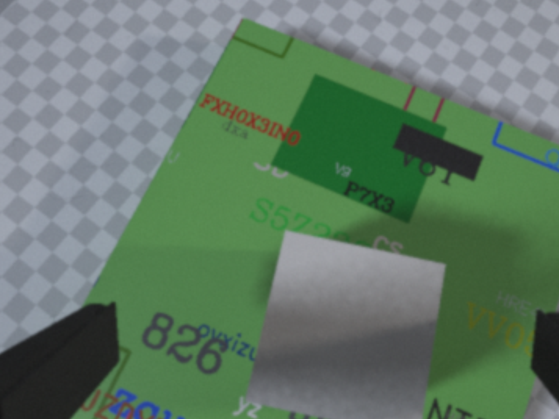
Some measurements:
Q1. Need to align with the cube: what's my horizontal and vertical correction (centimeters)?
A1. right by 0.6, down by 0.0

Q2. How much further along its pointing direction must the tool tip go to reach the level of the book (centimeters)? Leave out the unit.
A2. 4.2

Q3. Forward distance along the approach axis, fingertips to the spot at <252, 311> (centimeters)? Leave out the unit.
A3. 4.4

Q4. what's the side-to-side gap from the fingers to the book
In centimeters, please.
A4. left by 4.6

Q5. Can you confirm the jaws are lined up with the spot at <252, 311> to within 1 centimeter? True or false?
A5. false

